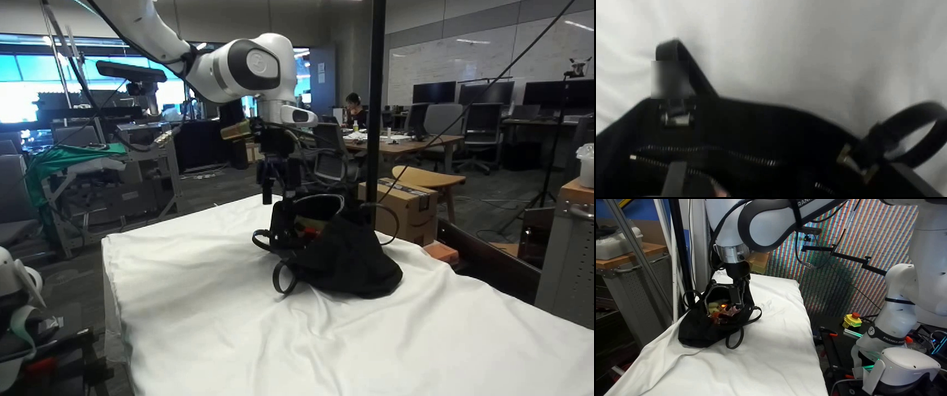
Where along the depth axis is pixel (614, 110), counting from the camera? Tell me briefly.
Roughly 12.7in.
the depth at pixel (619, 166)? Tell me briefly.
Looks like 9.4in.
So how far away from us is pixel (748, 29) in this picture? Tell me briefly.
Around 12.5in.
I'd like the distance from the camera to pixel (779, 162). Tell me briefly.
10.6in or so.
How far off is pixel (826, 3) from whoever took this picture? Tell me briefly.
Looks like 12.4in.
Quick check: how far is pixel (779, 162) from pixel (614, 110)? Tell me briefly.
Roughly 6.5in in a straight line.
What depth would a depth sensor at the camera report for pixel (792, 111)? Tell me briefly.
9.8in, roughly.
